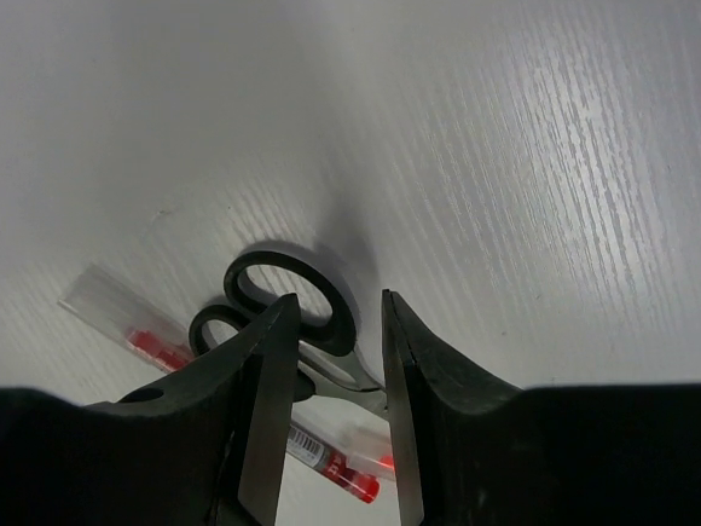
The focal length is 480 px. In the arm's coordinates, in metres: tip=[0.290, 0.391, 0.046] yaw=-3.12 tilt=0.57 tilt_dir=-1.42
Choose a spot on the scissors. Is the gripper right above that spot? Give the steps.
Scissors: at (343, 330)
Going straight down, the gripper lands at: (344, 283)
Offset right in the image ≈ 0.000 m
Offset up in the image ≈ -0.017 m
Image right, in the arm's axes = (cos(yaw), sin(yaw)) = (cos(-3.12), sin(-3.12)) = (-1.000, -0.022)
Image up, in the arm's axes = (-sin(yaw), cos(yaw)) = (0.022, -1.000)
Move = offset right × image right + offset up × image up = 0.000 × (-1.000, -0.022) + (-0.017) × (0.022, -1.000) = (0.000, 0.017) m
Target = tip + move = (0.290, 0.391) + (0.000, 0.017) = (0.290, 0.408) m
Length of the move = √(0.000² + 0.017²) = 0.017 m
Lined up (within 0.02 m)? 0.017 < 0.02, so yes
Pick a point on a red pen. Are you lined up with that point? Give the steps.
Red pen: at (324, 460)
Going straight down, the gripper lands at: (344, 283)
Offset right in the image ≈ -0.010 m
Offset up in the image ≈ -0.074 m
Image right, in the arm's axes = (cos(yaw), sin(yaw)) = (cos(-3.12), sin(-3.12)) = (-1.000, -0.022)
Image up, in the arm's axes = (-sin(yaw), cos(yaw)) = (0.022, -1.000)
Move = offset right × image right + offset up × image up = -0.010 × (-1.000, -0.022) + (-0.074) × (0.022, -1.000) = (0.008, 0.074) m
Target = tip + move = (0.290, 0.391) + (0.008, 0.074) = (0.298, 0.465) m
Length of the move = √(0.008² + 0.074²) = 0.074 m
Lined up (within 0.02 m)? 0.074 ≥ 0.02, so no
